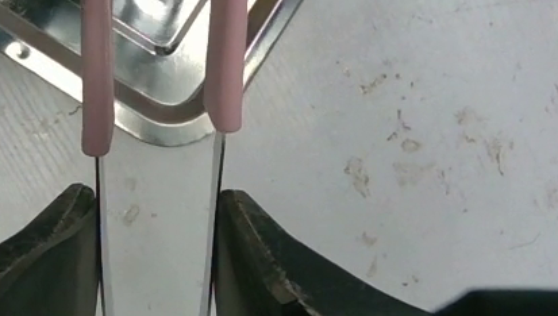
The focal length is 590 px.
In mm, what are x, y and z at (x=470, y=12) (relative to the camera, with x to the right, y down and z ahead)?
(100, -77, 330)

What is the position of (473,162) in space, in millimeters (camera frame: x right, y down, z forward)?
(102, 2, 340)

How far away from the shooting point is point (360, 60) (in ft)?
1.054

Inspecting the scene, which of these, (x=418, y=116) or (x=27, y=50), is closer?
(x=27, y=50)

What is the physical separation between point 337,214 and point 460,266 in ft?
0.243

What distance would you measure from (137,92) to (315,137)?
98mm

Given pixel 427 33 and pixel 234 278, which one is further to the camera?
pixel 427 33

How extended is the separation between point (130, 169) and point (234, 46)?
186mm

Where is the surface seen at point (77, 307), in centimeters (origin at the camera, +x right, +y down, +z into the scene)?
(-3.6, 2.7, 10.2)

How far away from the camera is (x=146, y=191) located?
30.7cm

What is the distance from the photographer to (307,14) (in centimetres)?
31.3

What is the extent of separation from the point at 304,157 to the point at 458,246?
0.098m

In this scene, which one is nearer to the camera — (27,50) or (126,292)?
(27,50)

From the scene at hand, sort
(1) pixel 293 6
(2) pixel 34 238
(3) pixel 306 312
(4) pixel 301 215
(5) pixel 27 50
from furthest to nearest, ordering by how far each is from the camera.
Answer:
(4) pixel 301 215 > (1) pixel 293 6 > (5) pixel 27 50 > (2) pixel 34 238 > (3) pixel 306 312

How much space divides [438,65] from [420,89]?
0.62 inches

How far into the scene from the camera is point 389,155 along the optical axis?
13.01 inches

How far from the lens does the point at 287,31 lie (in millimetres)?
312

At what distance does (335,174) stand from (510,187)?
95 millimetres

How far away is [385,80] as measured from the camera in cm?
32.5

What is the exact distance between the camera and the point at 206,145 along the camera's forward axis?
0.310m

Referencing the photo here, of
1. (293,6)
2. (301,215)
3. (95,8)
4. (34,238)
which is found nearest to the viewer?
(34,238)

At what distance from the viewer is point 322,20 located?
1.034 feet

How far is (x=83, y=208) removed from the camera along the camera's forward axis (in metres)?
0.117
